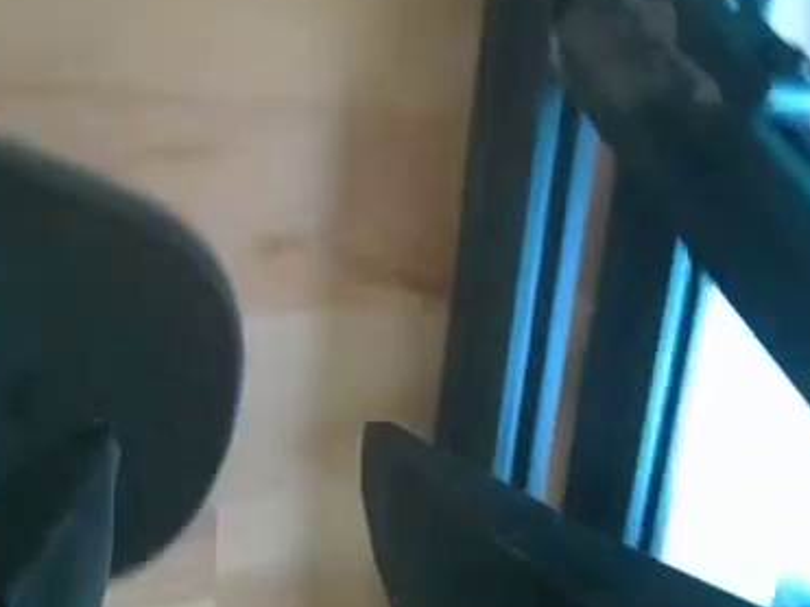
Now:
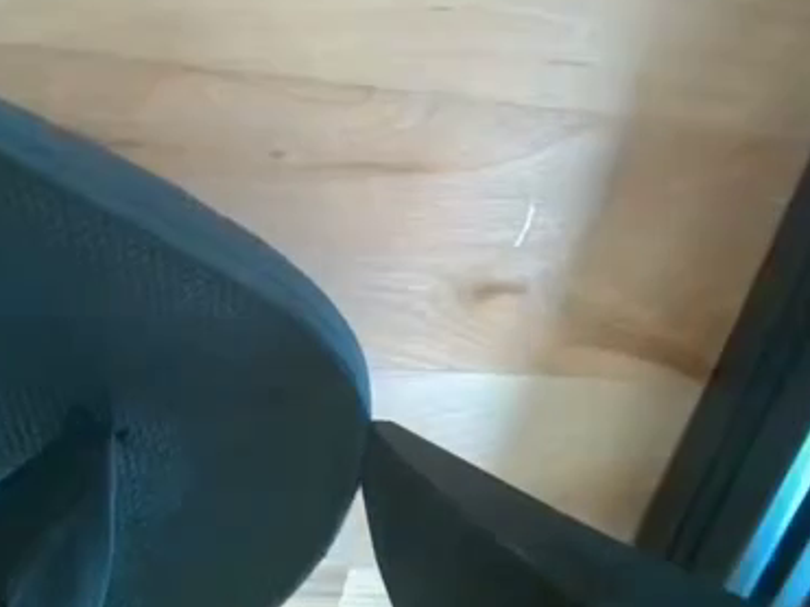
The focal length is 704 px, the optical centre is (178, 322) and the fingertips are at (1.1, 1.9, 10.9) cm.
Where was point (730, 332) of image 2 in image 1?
[455, 259]
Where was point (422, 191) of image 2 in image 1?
[216, 171]
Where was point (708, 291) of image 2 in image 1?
[430, 229]
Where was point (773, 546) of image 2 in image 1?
[515, 423]
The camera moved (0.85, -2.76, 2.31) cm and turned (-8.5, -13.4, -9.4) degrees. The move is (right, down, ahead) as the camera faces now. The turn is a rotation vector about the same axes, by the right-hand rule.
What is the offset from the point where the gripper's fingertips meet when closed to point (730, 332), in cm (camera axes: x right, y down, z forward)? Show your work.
Match in image 1: (455, 259)
Lens distortion: small
Corrected for the turn = (455, 259) rotated by (8.5, 13.4, 9.4) degrees = (695, 204)
Shift in y = 204 − 332 = -128 px
Pixels from centre = 204 − 322 = -118 px
Depth = (focal length × move down − pixels from centre × move ahead) / shift = (704 × (-2.76) − (-118) × 2.31) / (-128) = (-1943.04 − (-272.58)) / (-128) = -1670.46 / (-128) = 13.1 cm
Right of the camera = (x − centre x) × depth / focal length = (730 − 178) × 13.1 / 704 = 10.3 cm
Down from the camera = (y − centre y) × depth / focal length = (332 − 322) × 13.1 / 704 = 0.2 cm
From the fingertips = (right, down, depth) − fingertips = (10.3, 0.2, 13.1) − (1.1, 1.9, 10.9) = (9.2, -1.7, 2.2) cm
Between the fingers? no
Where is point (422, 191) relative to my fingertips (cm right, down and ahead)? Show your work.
Match in image 1: (216, 171)
Lens distortion: small
Corrected for the turn = (216, 171) rotated by (8.5, 13.4, 9.4) degrees = (428, 71)
Shift in y = 71 − 191 = -120 px
Pixels from centre = 71 − 322 = -251 px
Depth = (focal length × move down − pixels from centre × move ahead) / shift = (704 × (-2.76) − (-251) × 2.31) / (-120) = (-1943.04 − (-579.81)) / (-120) = -1363.23 / (-120) = 11.4 cm
Right of the camera = (x − centre x) × depth / focal length = (422 − 178) × 11.4 / 704 = 4.0 cm
Down from the camera = (y − centre y) × depth / focal length = (191 − 322) × 11.4 / 704 = -2.1 cm
From the fingertips = (right, down, depth) − fingertips = (4.0, -2.1, 11.4) − (1.1, 1.9, 10.9) = (2.9, -4.0, 0.5) cm
Between the fingers? no
